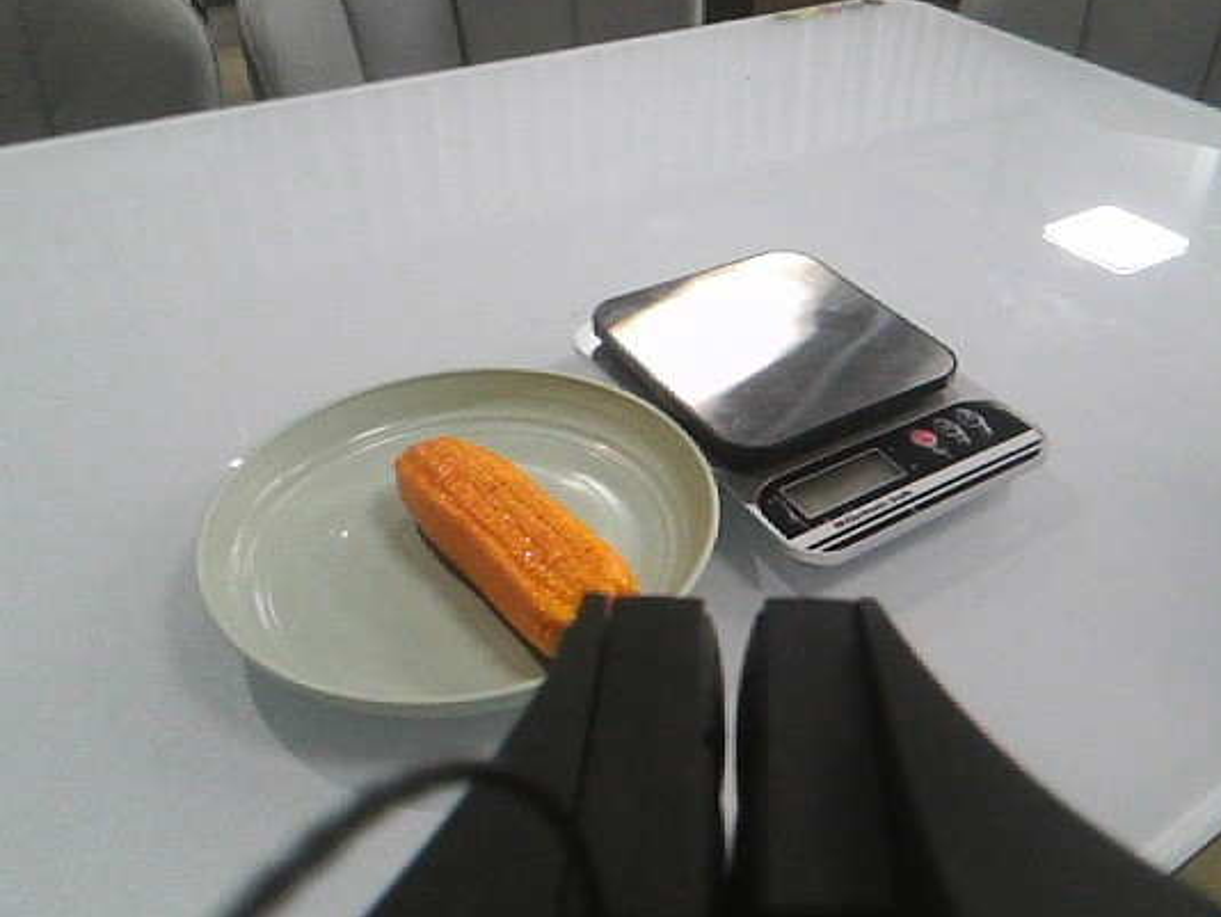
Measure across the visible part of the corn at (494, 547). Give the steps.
Actual size ≈ 4.3 cm
Edges: (464, 578), (548, 494)
Size in pixels = sqrt((548 - 464)^2 + (578 - 494)^2) = 119 px
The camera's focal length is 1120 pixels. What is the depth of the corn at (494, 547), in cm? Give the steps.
Depth = focal length * actual size / size in pixels = 1120 * 4.3 / 119 = 40.5 cm
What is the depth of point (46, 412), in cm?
53.0
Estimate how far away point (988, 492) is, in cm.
51.0
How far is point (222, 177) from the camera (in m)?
0.75
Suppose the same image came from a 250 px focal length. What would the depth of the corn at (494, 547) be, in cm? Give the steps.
Depth = focal length * actual size / size in pixels = 250 * 4.3 / 119 = 9.0 cm
